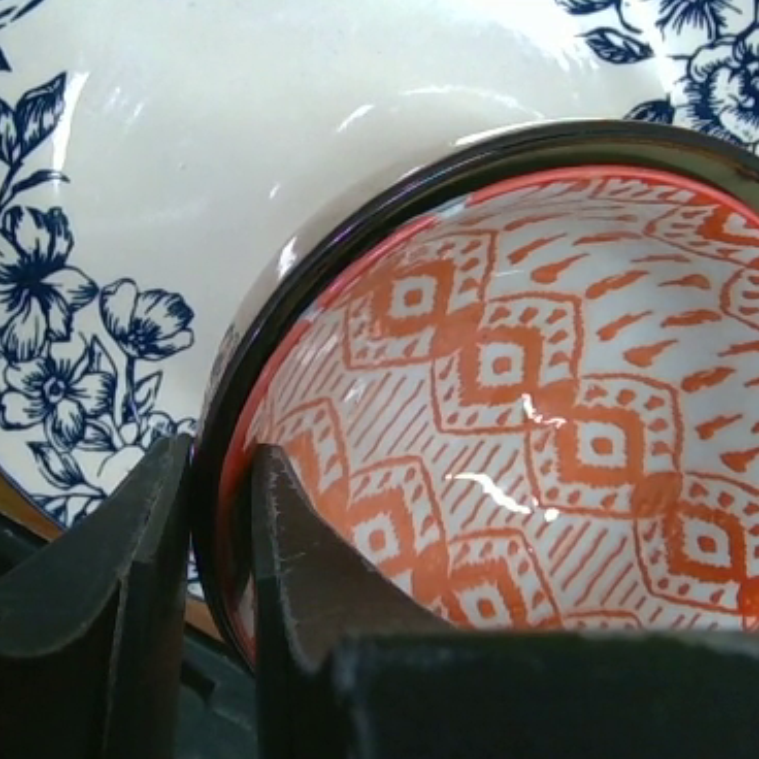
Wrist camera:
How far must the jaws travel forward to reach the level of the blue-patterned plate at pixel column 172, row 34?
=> 4 inches
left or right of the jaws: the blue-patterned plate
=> Left
